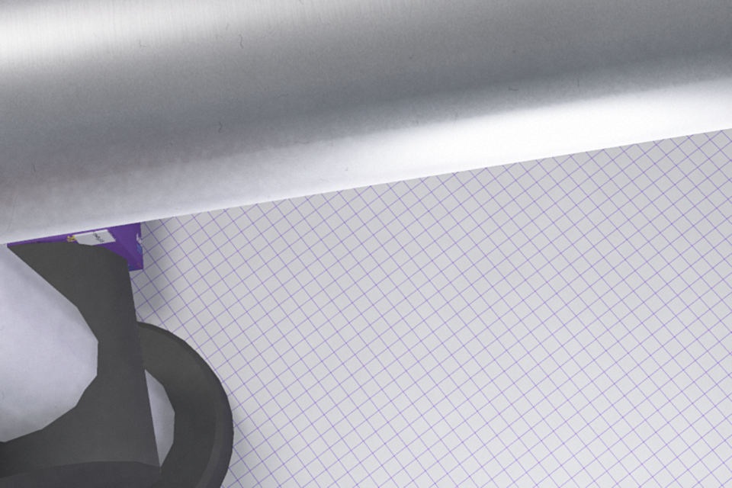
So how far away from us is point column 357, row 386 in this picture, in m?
That's 0.809 m.
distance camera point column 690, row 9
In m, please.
0.384 m from the camera.
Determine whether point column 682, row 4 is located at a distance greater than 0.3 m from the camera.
Yes.
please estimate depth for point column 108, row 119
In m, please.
The camera is 0.376 m from point column 108, row 119.
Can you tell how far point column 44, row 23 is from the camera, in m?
Point column 44, row 23 sits about 0.379 m away.
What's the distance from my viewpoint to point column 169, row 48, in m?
0.375 m.
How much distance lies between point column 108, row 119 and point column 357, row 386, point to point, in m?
Around 0.455 m.
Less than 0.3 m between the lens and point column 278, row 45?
No.
